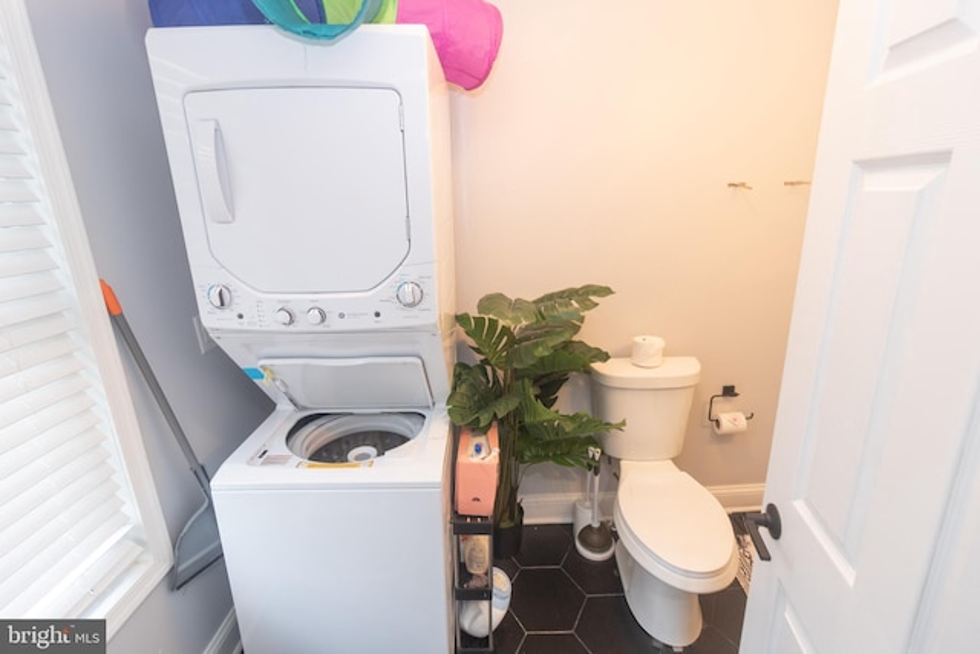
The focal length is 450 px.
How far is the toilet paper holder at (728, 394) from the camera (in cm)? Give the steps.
Edge pixels: (724, 385), (749, 420)
Actual size ≈ 19.3 cm
Size in pixels = sqrt((749 - 724)^2 + (420 - 385)^2) = 43 px
Depth = focal length * actual size / size in pixels = 450 * 19.3 / 43 = 202.0 cm
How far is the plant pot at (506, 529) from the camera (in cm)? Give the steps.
Edge pixels: (516, 506), (513, 556)
Actual size ≈ 20.6 cm
Size in pixels = sqrt((516 - 513)^2 + (556 - 506)^2) = 50 px
Depth = focal length * actual size / size in pixels = 450 * 20.6 / 50 = 185.4 cm
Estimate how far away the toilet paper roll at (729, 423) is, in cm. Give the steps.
Edge pixels: (713, 424), (748, 421)
Actual size ≈ 15.1 cm
Size in pixels = sqrt((748 - 713)^2 + (424 - 421)^2) = 35 px
Depth = focal length * actual size / size in pixels = 450 * 15.1 / 35 = 194.1 cm
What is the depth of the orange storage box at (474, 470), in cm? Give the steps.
Edge pixels: (492, 425), (486, 517)
Actual size ≈ 27.7 cm
Size in pixels = sqrt((492 - 486)^2 + (517 - 425)^2) = 92 px
Depth = focal length * actual size / size in pixels = 450 * 27.7 / 92 = 135.5 cm
